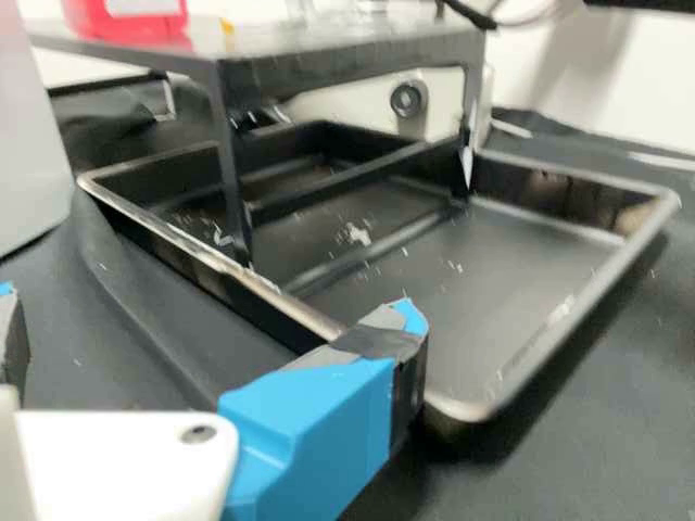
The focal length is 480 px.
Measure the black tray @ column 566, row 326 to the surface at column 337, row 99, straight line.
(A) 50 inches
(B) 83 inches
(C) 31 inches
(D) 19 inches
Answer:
(D) 19 inches
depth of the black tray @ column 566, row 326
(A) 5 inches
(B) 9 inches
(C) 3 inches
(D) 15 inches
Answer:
(B) 9 inches
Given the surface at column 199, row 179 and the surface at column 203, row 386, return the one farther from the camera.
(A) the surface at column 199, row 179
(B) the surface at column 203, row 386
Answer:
(A) the surface at column 199, row 179
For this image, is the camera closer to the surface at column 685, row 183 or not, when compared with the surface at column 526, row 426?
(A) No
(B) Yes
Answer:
(A) No
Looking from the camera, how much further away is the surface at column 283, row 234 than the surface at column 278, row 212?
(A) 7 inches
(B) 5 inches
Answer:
(B) 5 inches
